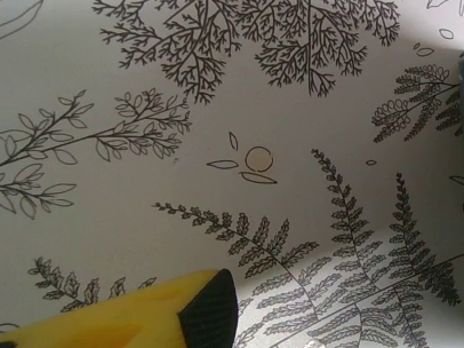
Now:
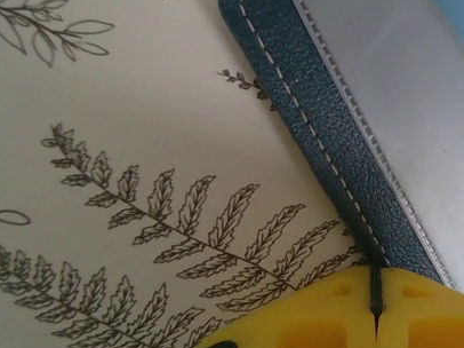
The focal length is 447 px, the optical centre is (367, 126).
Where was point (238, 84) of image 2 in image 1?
[167, 211]
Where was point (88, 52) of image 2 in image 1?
[59, 205]
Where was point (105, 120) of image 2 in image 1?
[73, 250]
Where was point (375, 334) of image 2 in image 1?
on the gripper
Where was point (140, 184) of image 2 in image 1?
[100, 291]
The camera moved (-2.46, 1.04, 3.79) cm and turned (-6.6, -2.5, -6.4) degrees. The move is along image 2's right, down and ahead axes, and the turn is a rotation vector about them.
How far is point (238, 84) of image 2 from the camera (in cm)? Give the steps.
Match in image 1: (167, 211)
Lens distortion: small
Without the rotation = (167, 211) rotated by (6.6, 2.5, 6.4) degrees = (187, 137)
Shift in y = 137 - 84 = 53 px
Pixels from centre = 137 - 126 = 11 px
Depth = (focal length · move down - pixels from centre · move ahead) / shift = (447 · 1.04 - 11 · 3.79) / 53 = (464.88 - 41.69) / 53 = 423.19 / 53 = 8.0 cm
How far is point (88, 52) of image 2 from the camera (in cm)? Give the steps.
Match in image 1: (59, 205)
Lens distortion: small
Without the rotation = (59, 205) rotated by (6.6, 2.5, 6.4) degrees = (86, 119)
Shift in y = 119 - 52 = 67 px
Pixels from centre = 119 - 126 = -7 px
Depth = (focal length · move down - pixels from centre · move ahead) / shift = (447 · 1.04 - (-7) · 3.79) / 67 = (464.88 - (-26.53)) / 67 = 491.41 / 67 = 7.3 cm
